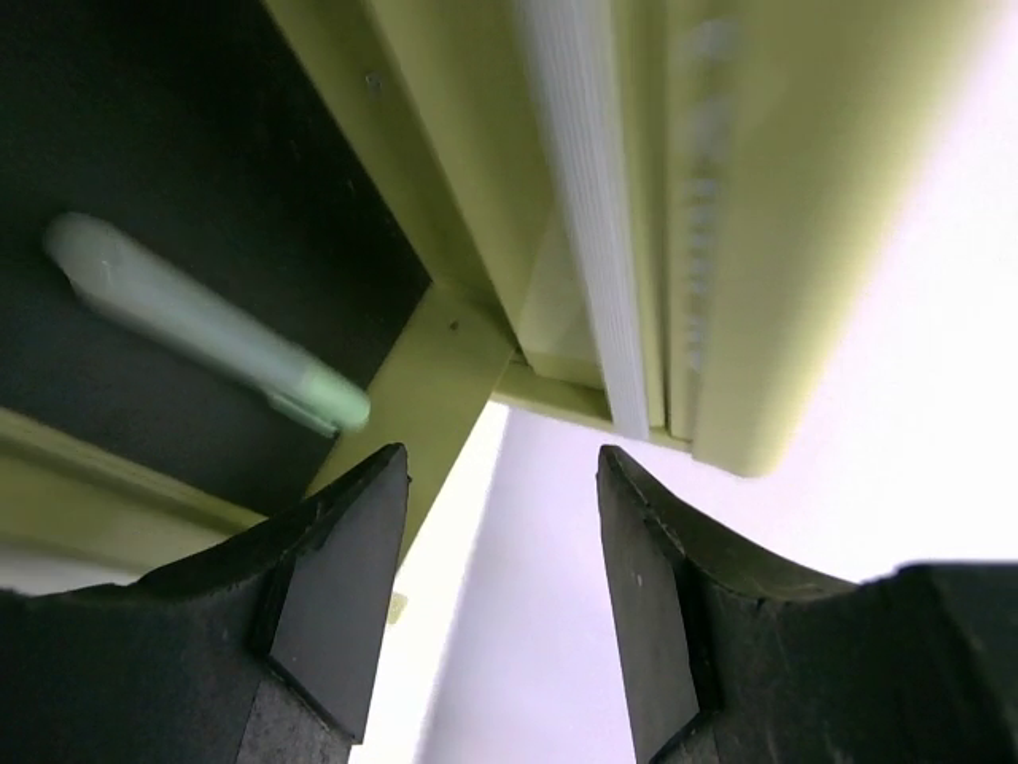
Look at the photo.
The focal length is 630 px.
- Could a parallel gripper set to 4 centimeters close around the pale green highlighter? Reply YES or NO.
- YES
